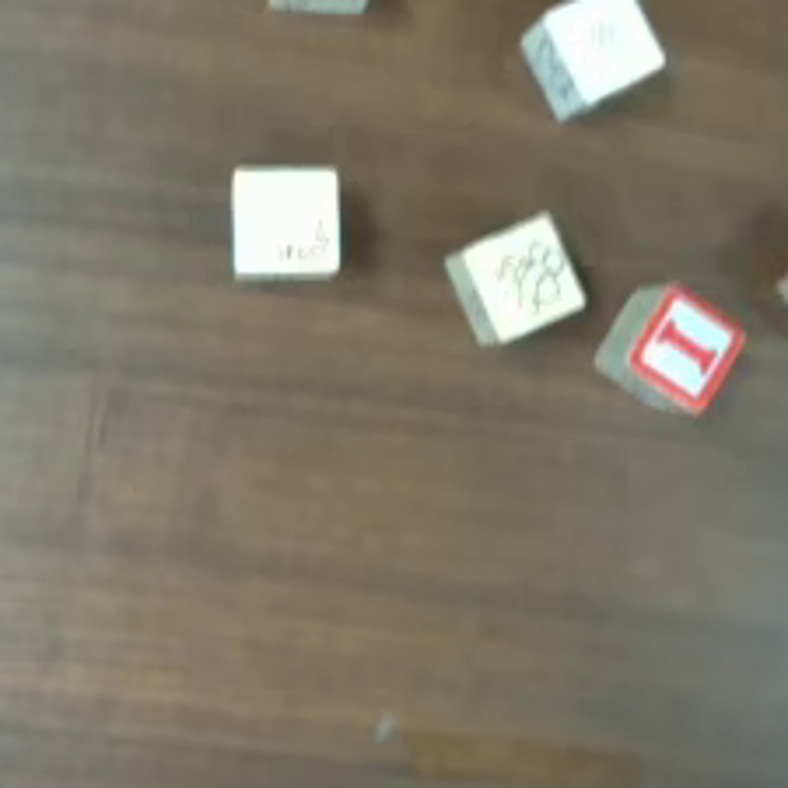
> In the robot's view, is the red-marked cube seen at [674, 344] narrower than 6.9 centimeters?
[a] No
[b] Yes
[b] Yes
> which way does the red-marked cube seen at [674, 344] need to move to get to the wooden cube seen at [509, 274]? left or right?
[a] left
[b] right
[a] left
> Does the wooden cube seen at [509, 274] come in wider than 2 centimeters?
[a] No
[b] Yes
[b] Yes
